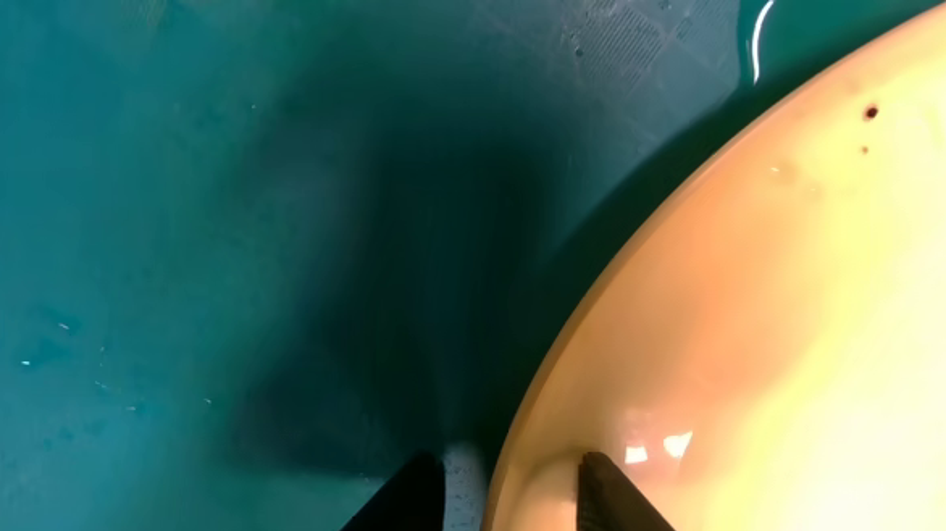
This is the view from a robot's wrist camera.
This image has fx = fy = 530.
The approach-axis offset between the TCP and the plate @ <801, 321> is 0.008 m.
Relative to the jaws, the side-to-side position of the plate @ <801, 321> is 0.051 m to the right.
To line up on the plate @ <801, 321>, the camera view shows the gripper should go up.
